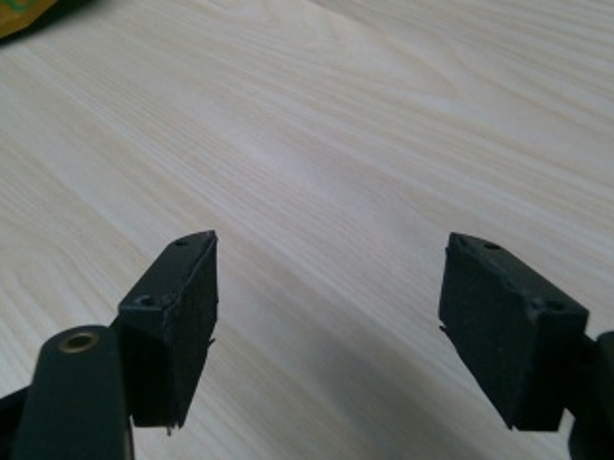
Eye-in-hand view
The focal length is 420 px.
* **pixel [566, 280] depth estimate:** 138 millimeters
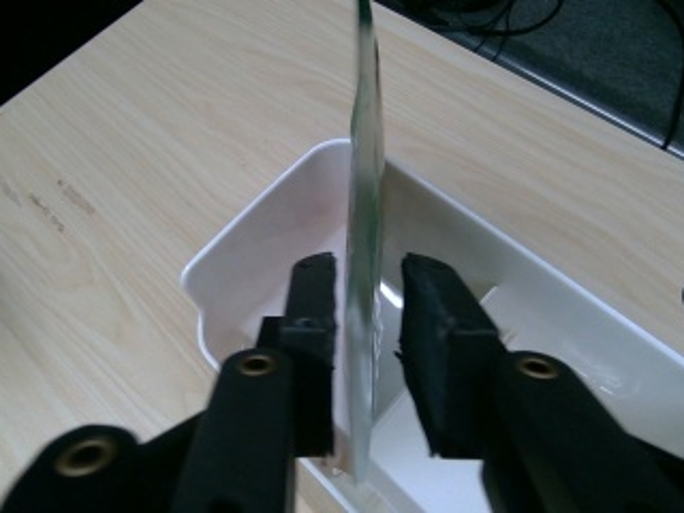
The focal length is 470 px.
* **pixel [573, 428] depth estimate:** 57 millimeters
